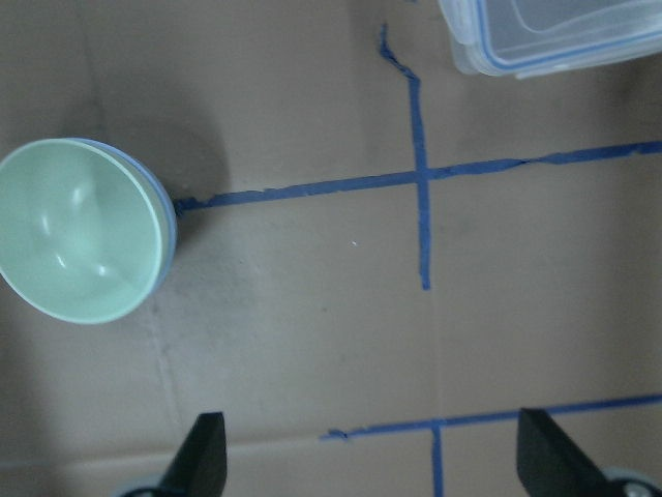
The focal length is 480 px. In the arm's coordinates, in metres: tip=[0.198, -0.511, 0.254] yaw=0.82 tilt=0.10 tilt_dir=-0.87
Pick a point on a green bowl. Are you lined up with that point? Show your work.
Green bowl: pixel (88, 228)
Spot straight below the gripper: (351, 258)
Error right in the picture ≈ -0.221 m
Error up in the picture ≈ 0.032 m
Picture right, in the arm's axes = (cos(yaw), sin(yaw)) = (cos(0.82), sin(0.82)) = (0.682, 0.731)
Picture up, in the arm's axes = (-sin(yaw), cos(yaw)) = (-0.731, 0.682)
Move = error right * picture right + error up * picture up = -0.221 * (0.682, 0.731) + 0.032 * (-0.731, 0.682) = (-0.174, -0.140) m
Target = tip + move = (0.198, -0.511) + (-0.174, -0.140) = (0.024, -0.651) m
Distance to move = sqrt((-0.174)^2 + (-0.140)^2) = 0.223 m
Lined up (within 0.02 m)? 0.223 >= 0.02, so no
